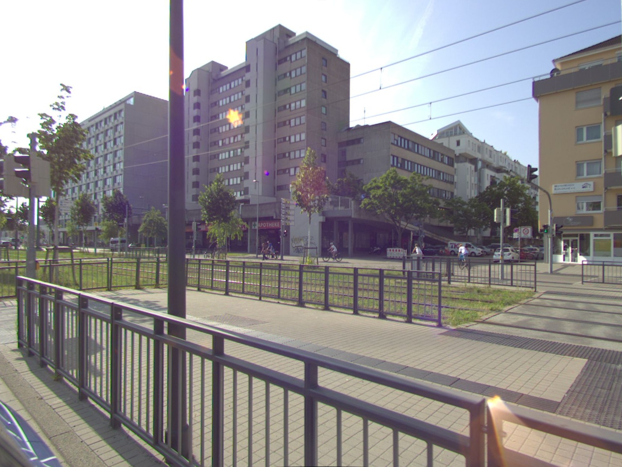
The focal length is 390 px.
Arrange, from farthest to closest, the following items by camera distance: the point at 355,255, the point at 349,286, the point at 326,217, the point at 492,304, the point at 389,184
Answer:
the point at 355,255 → the point at 326,217 → the point at 389,184 → the point at 492,304 → the point at 349,286

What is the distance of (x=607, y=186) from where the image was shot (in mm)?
27915

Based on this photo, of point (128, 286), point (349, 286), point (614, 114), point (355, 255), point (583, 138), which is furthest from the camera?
point (355, 255)

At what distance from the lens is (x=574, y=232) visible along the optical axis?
1249 inches

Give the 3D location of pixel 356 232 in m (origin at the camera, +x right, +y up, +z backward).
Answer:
(6.46, 0.18, -54.63)

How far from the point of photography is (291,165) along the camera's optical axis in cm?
6672

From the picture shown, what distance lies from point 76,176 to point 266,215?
124 ft

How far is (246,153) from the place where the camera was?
235ft

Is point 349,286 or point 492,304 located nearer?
point 349,286

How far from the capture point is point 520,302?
33.0 feet

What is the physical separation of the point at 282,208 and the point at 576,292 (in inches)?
1575

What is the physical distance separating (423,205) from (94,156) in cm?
3302

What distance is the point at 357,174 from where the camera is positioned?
66602mm

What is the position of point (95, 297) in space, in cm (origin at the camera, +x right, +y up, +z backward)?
(-558, -160, -1025)

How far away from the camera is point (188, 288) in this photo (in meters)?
12.6

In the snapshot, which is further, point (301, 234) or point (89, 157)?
point (301, 234)

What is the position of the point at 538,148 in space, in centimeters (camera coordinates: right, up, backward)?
(1942, 710, -3245)

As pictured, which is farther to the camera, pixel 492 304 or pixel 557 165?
pixel 557 165

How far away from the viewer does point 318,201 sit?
21.6 metres

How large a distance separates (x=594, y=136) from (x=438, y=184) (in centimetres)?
4573

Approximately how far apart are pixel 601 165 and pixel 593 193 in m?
2.22

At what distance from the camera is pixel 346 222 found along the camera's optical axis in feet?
167

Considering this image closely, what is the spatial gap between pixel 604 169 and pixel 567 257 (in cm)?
1008
